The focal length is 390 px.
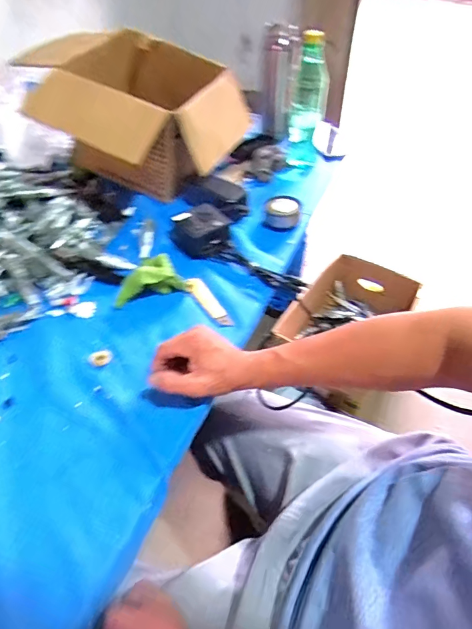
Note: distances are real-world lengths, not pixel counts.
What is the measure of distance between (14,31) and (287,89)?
0.942 metres

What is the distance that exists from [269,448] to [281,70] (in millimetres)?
755

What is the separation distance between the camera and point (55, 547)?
0.367 m

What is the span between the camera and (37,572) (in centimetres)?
35.6

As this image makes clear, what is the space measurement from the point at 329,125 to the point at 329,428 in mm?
760

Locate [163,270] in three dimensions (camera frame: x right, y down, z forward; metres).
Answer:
(-0.107, -0.065, 0.578)

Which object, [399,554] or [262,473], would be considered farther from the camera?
[262,473]

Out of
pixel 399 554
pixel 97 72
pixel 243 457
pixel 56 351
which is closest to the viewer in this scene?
pixel 399 554

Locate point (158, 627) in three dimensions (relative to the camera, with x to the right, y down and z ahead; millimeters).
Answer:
(-75, 304, 382)

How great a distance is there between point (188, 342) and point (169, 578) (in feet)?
0.902

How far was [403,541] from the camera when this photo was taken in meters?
0.349

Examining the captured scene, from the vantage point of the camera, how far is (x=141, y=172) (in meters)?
0.717

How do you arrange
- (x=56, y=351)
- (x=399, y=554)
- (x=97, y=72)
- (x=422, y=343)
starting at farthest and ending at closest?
(x=97, y=72)
(x=56, y=351)
(x=422, y=343)
(x=399, y=554)

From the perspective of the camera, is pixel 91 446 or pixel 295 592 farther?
pixel 91 446

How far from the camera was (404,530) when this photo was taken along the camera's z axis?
356 millimetres

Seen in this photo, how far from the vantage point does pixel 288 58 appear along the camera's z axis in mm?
776

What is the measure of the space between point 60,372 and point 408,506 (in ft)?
1.378

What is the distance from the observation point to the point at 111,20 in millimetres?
1694

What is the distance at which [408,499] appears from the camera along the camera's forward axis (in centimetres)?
38.0

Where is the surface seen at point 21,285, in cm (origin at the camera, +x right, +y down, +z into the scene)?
(-32.1, -4.3, 58.9)

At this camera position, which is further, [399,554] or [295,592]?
[295,592]

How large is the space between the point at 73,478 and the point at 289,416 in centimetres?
28.5

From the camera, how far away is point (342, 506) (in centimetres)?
44.0
